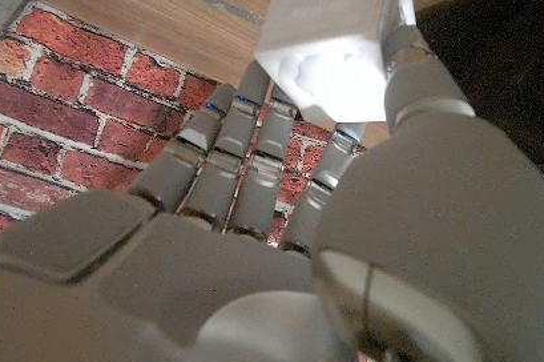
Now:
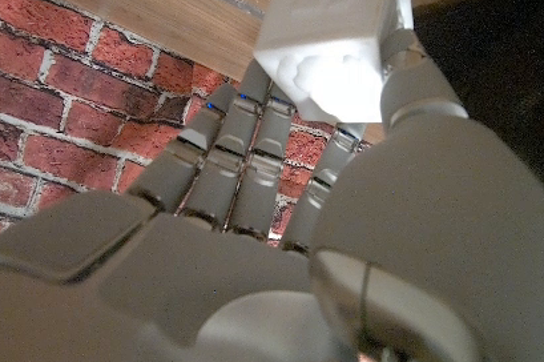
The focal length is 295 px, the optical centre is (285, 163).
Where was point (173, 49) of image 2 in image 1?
[198, 71]
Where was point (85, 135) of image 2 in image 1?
[117, 150]
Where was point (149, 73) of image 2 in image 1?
[176, 94]
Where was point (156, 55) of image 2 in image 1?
[182, 77]
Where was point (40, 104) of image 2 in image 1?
[78, 122]
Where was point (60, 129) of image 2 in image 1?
[94, 145]
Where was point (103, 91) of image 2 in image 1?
[134, 110]
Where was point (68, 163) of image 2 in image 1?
[100, 176]
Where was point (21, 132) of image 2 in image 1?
[61, 148]
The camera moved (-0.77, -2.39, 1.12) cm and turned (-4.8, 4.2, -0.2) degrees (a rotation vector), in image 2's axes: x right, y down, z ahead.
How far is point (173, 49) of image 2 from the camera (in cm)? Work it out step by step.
Match in image 1: (198, 71)
Lens distortion: small, but non-square pixels can throw off triangulation
Estimated depth ≈ 52.0 cm
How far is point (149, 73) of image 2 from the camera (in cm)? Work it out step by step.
Match in image 1: (176, 94)
Lens distortion: small, but non-square pixels can throw off triangulation
Estimated depth ≈ 54.6 cm
